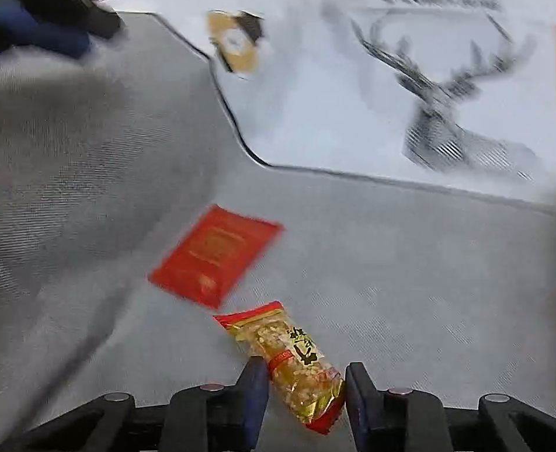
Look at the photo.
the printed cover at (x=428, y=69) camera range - 401 millimetres.
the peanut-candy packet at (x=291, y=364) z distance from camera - 130 millimetres.
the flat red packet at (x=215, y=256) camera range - 264 millimetres.
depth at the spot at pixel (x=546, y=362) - 178 millimetres.
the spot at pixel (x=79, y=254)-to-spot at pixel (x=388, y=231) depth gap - 62 millimetres.
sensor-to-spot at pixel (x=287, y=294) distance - 238 millimetres.
